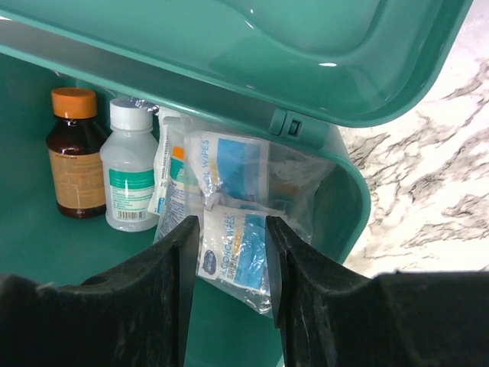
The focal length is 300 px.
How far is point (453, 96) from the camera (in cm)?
19.6
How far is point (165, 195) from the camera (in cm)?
20.3
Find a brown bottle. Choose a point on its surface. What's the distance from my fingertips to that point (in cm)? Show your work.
Where the fingertips would meet: pixel (232, 221), depth ≈ 14.9 cm
Brown bottle: pixel (75, 139), depth ≈ 22.0 cm
Ahead = object depth − fingertip depth = 22.0 − 14.9 = 7.1 cm
Right of the fingertips ≈ -11.9 cm
Down from the fingertips ≈ -5.2 cm
Total distance = √(ahead² + right² + down²) = √(7.1² + (-11.9)² + (-5.2)²) = 14.8 cm
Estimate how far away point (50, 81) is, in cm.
21.4
